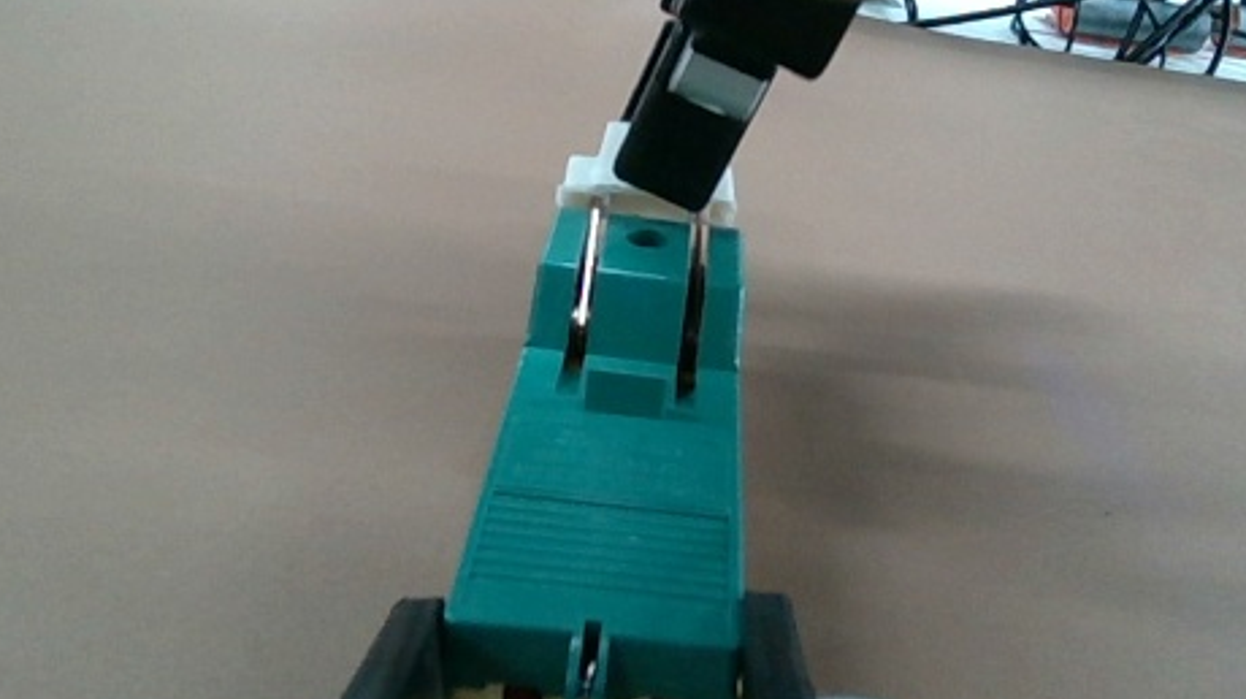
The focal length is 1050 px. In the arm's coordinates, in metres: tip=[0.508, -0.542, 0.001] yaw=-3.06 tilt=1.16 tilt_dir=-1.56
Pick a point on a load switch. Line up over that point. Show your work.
Load switch: pixel (610, 464)
Where the gripper would land: (592, 655)
Error right in the picture ≈ -0.001 m
Error up in the picture ≈ 0.021 m
Picture right, in the arm's axes = (cos(yaw), sin(yaw)) = (cos(-3.06), sin(-3.06)) = (-0.997, -0.082)
Picture up, in the arm's axes = (-sin(yaw), cos(yaw)) = (0.082, -0.997)
Move = error right × picture right + error up × picture up = -0.001 × (-0.997, -0.082) + 0.021 × (0.082, -0.997) = (0.003, -0.021) m
Goal = tip + move = (0.508, -0.542) + (0.003, -0.021) = (0.511, -0.563) m
Length of the move = √(0.003² + (-0.021)²) = 0.021 m
Already lined up (within 0.02 m)? 0.021 ≥ 0.02, so no
